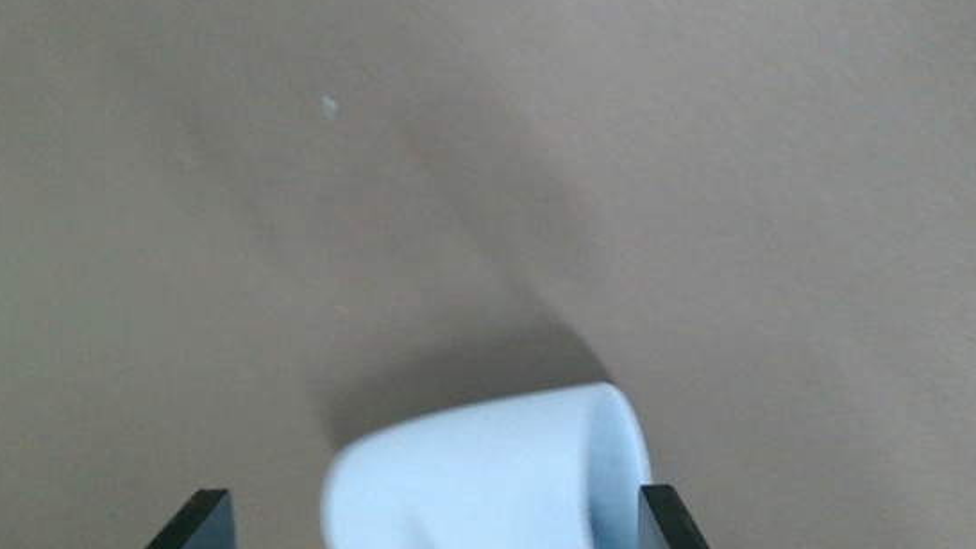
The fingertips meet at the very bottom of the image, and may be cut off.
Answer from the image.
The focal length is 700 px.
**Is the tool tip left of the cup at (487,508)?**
Yes.

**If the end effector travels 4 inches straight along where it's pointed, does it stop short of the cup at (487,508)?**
No.

